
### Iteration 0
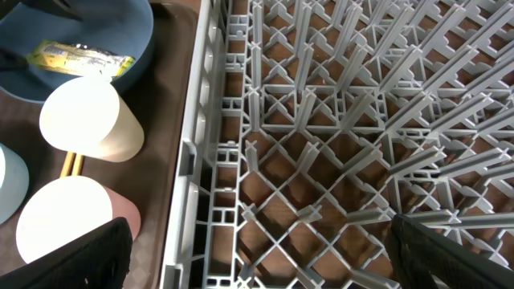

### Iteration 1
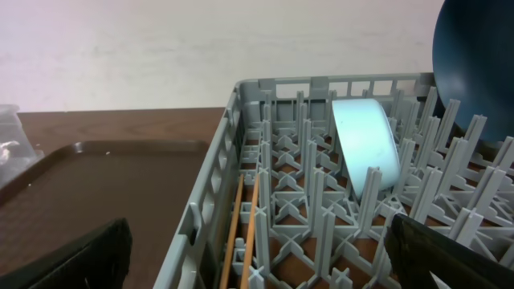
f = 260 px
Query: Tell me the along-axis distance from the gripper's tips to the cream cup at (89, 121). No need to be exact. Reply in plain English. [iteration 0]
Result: 15 centimetres from the fingertips.
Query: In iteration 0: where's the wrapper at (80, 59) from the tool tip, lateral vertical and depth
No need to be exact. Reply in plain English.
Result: It needs 22 centimetres to the left, 3 centimetres up and 27 centimetres forward.
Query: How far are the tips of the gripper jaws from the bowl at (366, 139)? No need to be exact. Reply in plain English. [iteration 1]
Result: Estimated at 21 centimetres.
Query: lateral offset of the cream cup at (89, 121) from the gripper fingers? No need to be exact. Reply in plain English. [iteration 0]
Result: Just about 15 centimetres to the left.
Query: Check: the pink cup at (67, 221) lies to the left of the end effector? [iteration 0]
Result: Yes.
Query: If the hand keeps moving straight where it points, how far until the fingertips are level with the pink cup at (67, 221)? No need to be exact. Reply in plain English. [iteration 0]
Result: 9 centimetres.
